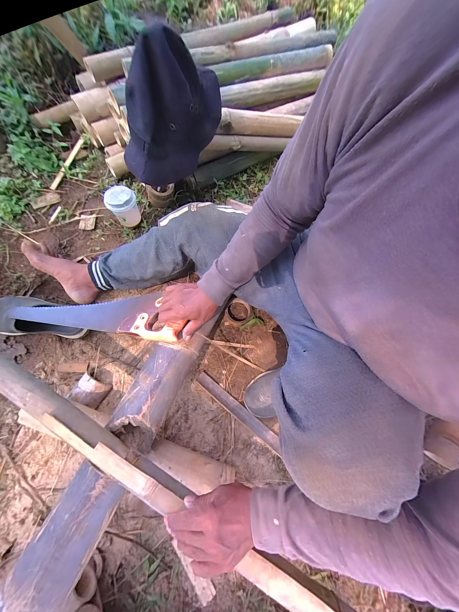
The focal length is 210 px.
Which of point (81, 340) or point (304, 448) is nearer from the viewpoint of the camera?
point (304, 448)

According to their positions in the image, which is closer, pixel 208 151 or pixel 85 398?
pixel 85 398

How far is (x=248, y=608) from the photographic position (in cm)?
45.2

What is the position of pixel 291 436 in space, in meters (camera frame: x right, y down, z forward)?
(0.069, 0.145, 0.231)

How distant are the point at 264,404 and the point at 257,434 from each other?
83mm

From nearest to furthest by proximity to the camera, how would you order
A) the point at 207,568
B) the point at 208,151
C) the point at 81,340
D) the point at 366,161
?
the point at 366,161 → the point at 207,568 → the point at 81,340 → the point at 208,151

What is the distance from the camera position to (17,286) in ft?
2.038

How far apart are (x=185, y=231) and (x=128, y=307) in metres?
0.222

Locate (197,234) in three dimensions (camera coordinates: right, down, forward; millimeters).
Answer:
(-72, -160, 467)

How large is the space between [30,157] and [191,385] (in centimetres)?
88.3

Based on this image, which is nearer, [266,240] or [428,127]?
[428,127]

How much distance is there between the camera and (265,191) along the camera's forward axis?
35.1cm

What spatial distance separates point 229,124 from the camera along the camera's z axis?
2.126ft

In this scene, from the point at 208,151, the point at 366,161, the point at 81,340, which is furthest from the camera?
the point at 208,151

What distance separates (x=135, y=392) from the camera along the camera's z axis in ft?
1.369

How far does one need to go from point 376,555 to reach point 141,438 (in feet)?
1.338

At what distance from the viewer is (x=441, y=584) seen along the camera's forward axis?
0.194 meters

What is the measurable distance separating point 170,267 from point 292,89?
836 mm

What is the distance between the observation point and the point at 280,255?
0.438 m

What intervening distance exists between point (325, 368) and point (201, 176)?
2.357 feet

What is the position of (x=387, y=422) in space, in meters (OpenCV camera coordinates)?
(0.151, 0.112, 0.199)

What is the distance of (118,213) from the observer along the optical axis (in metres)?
0.622

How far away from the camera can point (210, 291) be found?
41.3 centimetres
